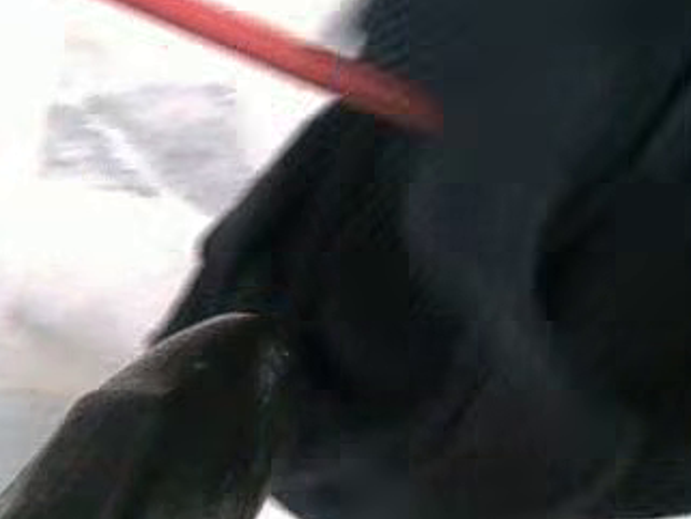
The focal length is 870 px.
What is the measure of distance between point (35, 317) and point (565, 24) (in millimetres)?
704

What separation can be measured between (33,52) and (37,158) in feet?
0.316

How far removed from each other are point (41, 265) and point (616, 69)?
70.7cm

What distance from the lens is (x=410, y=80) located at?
0.081 meters

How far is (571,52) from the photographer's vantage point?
8.3 cm

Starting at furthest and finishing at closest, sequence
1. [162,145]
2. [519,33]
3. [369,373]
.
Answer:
[162,145], [369,373], [519,33]

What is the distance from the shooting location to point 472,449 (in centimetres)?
10.1

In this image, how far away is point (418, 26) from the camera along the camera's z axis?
0.260ft

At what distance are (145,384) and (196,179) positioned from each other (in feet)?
2.372

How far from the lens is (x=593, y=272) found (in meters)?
0.097

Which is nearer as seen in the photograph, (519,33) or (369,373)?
(519,33)

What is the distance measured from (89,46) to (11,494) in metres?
0.774

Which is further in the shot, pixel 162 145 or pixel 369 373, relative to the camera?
pixel 162 145

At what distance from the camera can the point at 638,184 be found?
0.096 m

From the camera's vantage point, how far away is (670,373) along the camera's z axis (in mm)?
97

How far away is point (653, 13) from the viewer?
0.275ft

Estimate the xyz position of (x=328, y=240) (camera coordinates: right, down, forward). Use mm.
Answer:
(-2, -2, 107)

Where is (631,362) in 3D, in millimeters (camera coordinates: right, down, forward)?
(33, 12, 97)

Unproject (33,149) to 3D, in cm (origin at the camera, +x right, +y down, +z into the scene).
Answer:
(-26.2, -9.3, 75.8)

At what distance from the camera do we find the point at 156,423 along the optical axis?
0.231 ft

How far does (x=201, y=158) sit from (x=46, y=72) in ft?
0.491

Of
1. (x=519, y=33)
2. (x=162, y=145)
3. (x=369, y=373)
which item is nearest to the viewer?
(x=519, y=33)
